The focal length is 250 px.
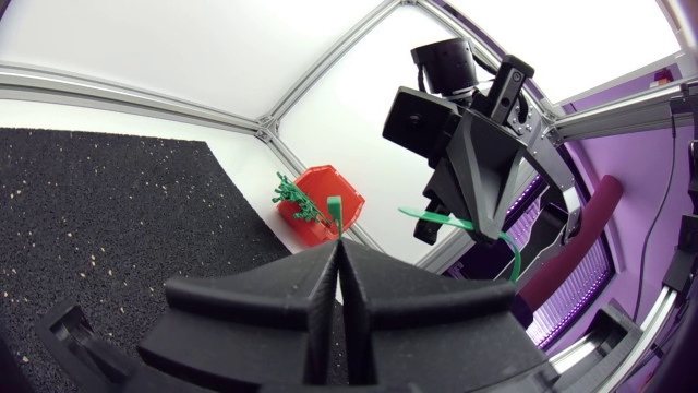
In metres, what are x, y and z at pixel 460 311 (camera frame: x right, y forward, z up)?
(0.022, 0.037, -0.025)

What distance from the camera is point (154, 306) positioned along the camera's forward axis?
16.1 centimetres

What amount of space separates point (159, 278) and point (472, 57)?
378 millimetres

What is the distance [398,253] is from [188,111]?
731 millimetres

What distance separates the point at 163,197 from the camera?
0.898 feet

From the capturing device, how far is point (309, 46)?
2.232 ft

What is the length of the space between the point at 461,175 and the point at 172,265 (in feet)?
0.934

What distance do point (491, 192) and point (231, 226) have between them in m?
0.352

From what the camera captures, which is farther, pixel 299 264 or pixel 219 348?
pixel 299 264

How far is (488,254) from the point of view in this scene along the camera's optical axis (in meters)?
1.588

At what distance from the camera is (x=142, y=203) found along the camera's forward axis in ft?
0.768

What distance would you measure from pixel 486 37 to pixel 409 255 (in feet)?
2.560

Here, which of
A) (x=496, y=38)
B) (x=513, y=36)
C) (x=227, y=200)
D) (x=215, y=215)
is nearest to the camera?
(x=215, y=215)

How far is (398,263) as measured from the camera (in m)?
0.066

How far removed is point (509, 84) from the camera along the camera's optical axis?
4.87 inches

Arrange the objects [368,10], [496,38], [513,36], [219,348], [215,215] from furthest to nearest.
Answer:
[368,10] > [496,38] > [513,36] > [215,215] > [219,348]

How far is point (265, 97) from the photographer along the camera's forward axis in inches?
29.06

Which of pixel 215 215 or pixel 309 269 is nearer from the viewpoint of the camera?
pixel 309 269

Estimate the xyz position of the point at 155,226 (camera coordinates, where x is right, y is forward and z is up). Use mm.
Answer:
(-217, 231, -57)

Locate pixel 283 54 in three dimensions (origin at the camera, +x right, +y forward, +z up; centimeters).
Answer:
(-15.8, 62.6, 35.1)

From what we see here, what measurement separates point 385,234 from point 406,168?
0.221 meters

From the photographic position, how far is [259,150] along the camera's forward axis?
28.52 inches

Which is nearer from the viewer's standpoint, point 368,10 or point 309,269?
point 309,269
